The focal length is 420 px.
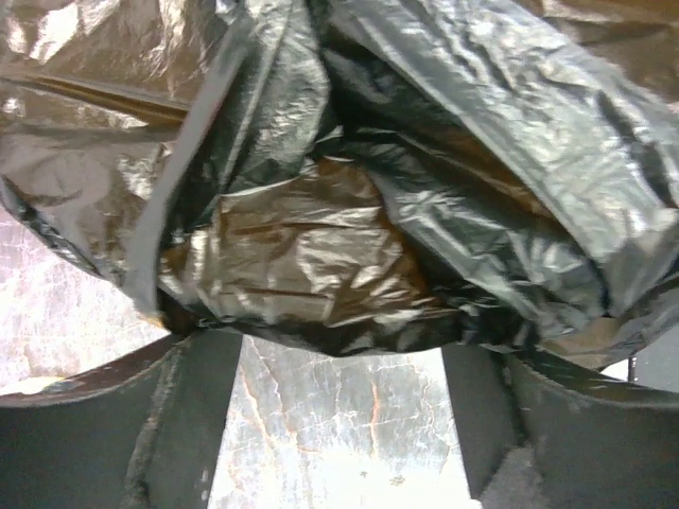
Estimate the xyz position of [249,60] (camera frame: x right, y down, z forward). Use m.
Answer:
(-0.019, -0.038, 0.081)

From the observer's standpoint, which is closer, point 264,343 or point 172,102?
point 172,102

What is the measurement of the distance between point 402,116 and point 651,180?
48mm

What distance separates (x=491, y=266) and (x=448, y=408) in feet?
0.845

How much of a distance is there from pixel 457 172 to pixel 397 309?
0.100 ft

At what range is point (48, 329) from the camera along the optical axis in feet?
1.178

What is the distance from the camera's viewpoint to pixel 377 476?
1.018ft

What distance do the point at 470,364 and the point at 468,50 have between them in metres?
0.080

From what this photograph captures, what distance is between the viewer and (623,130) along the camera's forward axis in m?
0.077

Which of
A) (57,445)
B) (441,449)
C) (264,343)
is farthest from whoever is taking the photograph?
(264,343)

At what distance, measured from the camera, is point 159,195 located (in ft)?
0.280

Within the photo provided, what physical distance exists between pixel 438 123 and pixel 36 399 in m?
0.084

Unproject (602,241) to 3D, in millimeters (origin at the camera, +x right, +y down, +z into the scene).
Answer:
(48, -3, 78)

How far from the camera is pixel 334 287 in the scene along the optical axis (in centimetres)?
8.7

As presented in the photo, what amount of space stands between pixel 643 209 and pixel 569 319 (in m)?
0.025

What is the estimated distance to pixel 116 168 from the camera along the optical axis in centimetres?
9.0

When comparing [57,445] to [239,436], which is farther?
[239,436]

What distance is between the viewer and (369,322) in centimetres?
8.7

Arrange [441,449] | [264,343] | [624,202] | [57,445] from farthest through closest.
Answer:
[264,343]
[441,449]
[624,202]
[57,445]

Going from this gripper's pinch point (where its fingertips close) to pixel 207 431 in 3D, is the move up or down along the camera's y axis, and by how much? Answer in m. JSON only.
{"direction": "down", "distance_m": 0.028}

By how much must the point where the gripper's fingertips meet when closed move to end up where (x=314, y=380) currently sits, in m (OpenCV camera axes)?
(-0.022, 0.078, 0.176)

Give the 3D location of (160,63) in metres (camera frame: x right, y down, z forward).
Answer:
(-0.040, -0.042, 0.090)

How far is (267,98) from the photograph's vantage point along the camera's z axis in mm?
83

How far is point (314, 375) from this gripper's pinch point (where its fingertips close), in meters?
0.192

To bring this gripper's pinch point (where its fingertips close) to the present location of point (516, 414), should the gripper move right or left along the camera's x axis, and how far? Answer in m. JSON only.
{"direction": "right", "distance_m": 0.037}

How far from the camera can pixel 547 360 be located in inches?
3.52

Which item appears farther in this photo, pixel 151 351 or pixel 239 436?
pixel 239 436
